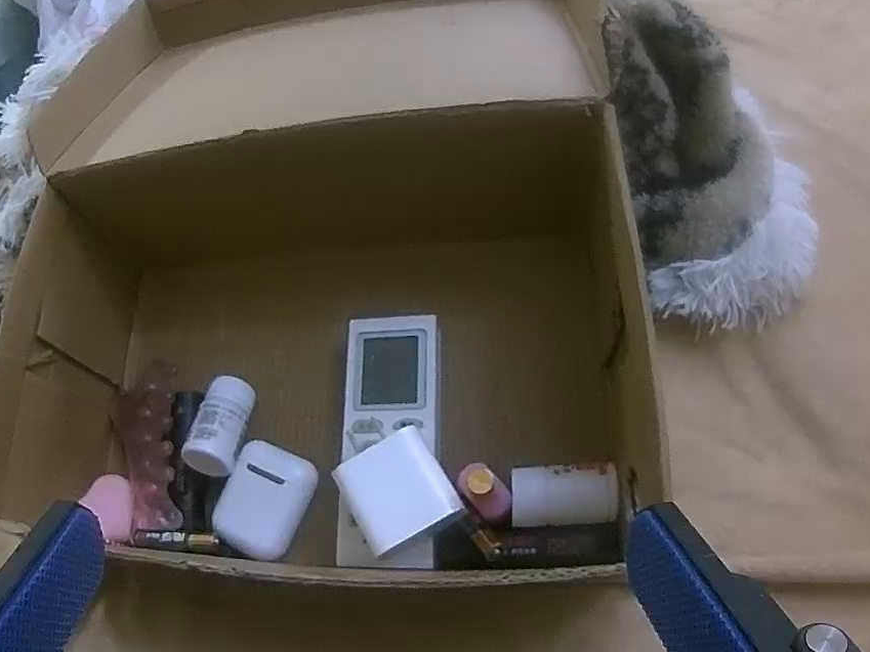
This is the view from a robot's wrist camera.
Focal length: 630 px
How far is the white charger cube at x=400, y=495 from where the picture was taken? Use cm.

24.6 cm

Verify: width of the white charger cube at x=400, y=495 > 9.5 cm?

nope

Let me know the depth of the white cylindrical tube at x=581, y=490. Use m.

0.251 m

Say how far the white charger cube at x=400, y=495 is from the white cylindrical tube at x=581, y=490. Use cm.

7.8 cm

